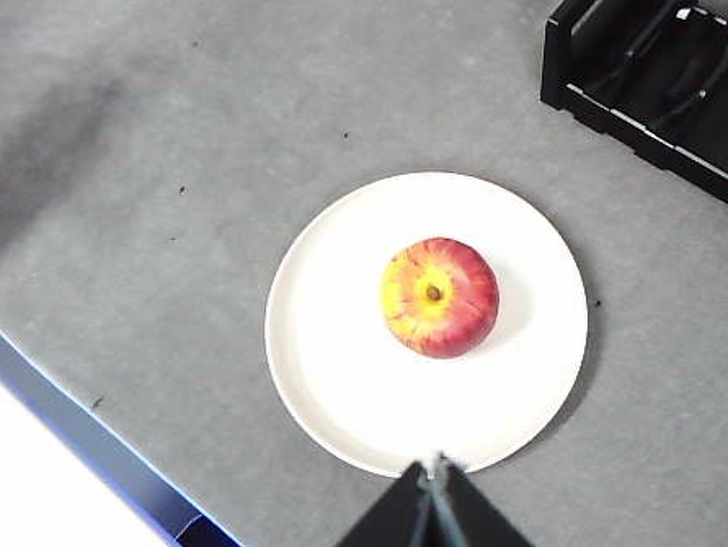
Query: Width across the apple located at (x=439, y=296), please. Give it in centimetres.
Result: I'd say 6.8 centimetres.
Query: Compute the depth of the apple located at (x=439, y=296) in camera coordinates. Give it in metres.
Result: I'd estimate 0.422 metres.
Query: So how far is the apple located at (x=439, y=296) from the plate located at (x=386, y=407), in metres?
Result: Close to 0.081 metres.
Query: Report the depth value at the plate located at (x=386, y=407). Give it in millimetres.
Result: I'd say 454 millimetres.
